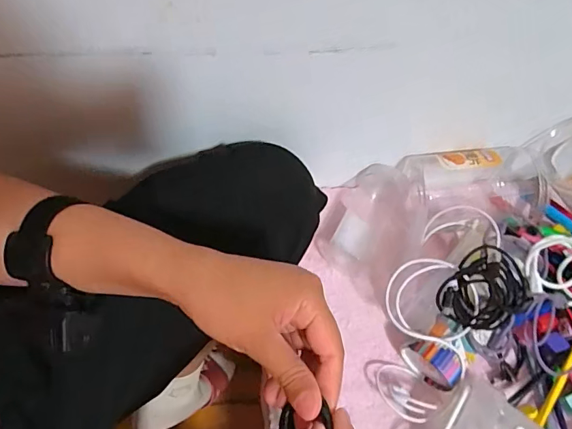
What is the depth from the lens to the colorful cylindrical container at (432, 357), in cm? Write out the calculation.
Opposite edges: (406, 365), (455, 324)
Physical size parallel to the image plane ≈ 6.9 cm
Size in the image = √((455 − 406)² + (365 − 324)²) = 64 px
Focal length ≈ 440 px
Distance = focal length × physical size ÷ size in the image = 440 × 6.9 ÷ 64 = 47.4 cm
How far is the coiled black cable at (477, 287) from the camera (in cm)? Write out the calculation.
Opposite edges: (512, 257), (456, 323)
Physical size parallel to the image plane ≈ 8.9 cm
Size in the image = √((512 − 456)² + (323 − 257)²) = 87 px
Distance = focal length × physical size ÷ size in the image = 440 × 8.9 ÷ 87 = 45.0 cm
